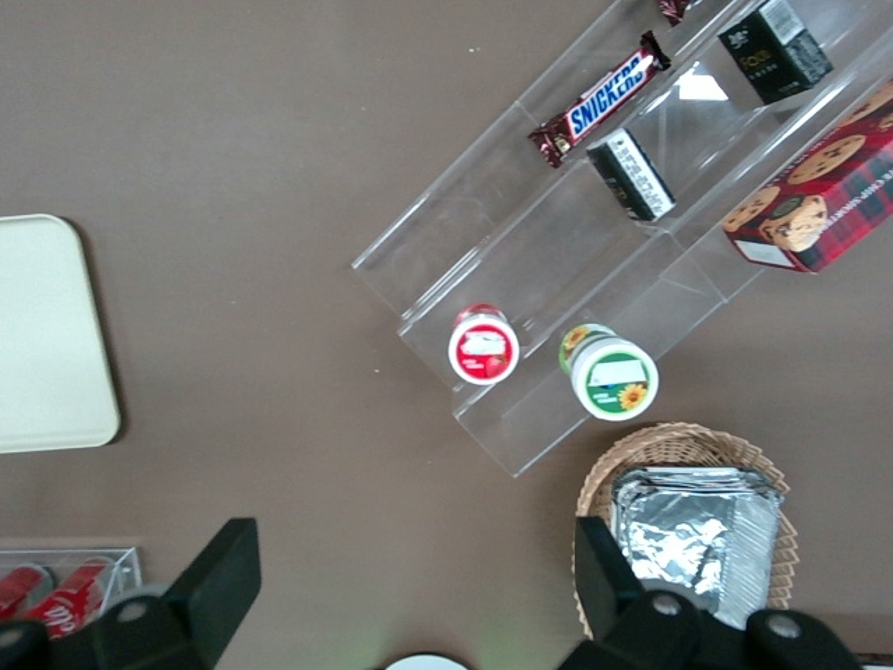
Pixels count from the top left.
> Turning the photo upside down by spinning it 180 degrees, on which side would the cookie box seen at (829, 198) appear, right or left?
[A] left
[B] right
[A]
> To keep the part of the cookie box seen at (829, 198) in the shot while discarding one half, left or right, which half goes?
[A] right
[B] left
[B]
